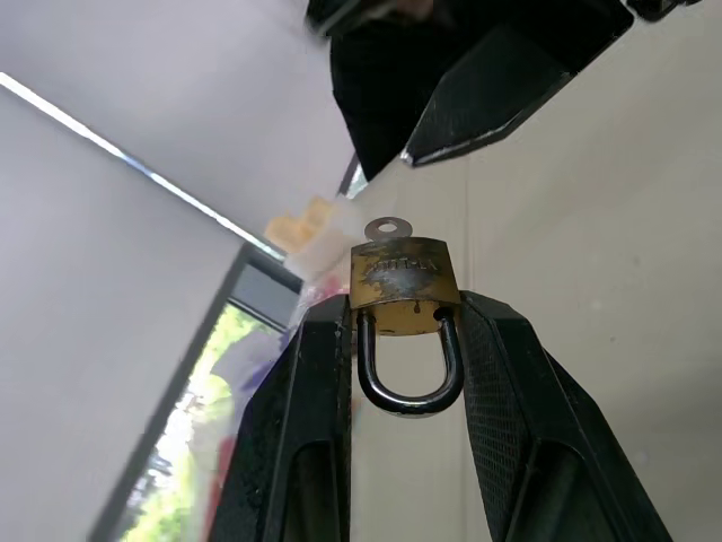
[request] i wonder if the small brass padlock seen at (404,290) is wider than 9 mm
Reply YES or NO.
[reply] YES
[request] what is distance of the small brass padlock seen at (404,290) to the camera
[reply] ~3.7 in
